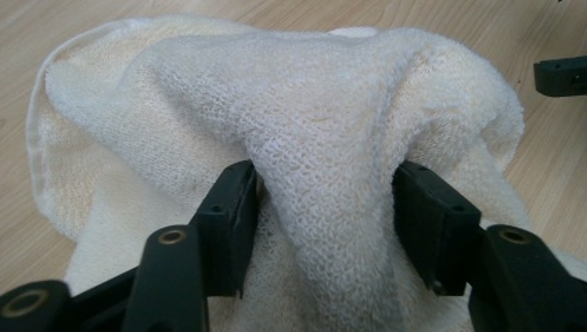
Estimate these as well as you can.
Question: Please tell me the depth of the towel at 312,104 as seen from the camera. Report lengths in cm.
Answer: About 8.6 centimetres.

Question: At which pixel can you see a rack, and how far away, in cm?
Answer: No rack in this image.

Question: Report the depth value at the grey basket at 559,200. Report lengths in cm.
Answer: No grey basket visible.

